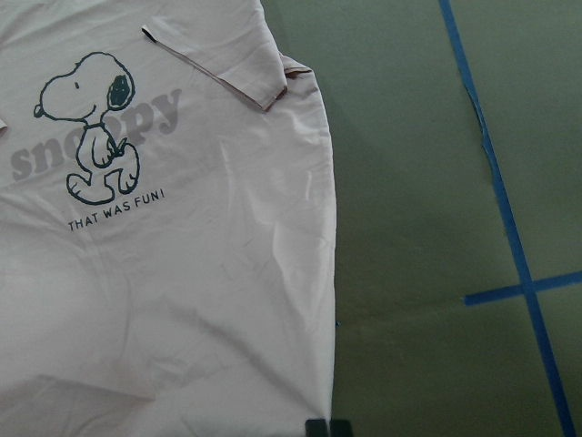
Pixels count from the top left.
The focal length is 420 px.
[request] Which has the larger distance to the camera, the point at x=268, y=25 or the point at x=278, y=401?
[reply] point at x=268, y=25
